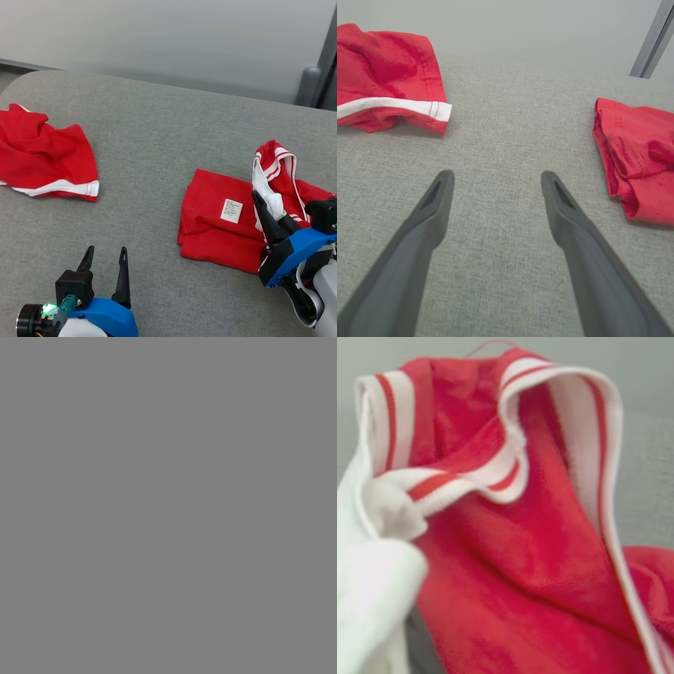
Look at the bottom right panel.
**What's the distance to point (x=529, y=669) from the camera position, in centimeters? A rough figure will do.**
12 centimeters

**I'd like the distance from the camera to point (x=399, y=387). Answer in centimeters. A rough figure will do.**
12 centimeters

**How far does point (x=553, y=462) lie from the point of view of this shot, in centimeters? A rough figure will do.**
14 centimeters

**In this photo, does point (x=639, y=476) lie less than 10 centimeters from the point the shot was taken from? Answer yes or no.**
no

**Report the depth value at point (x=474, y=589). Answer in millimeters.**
128 millimeters

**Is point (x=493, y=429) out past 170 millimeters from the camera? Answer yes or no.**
no

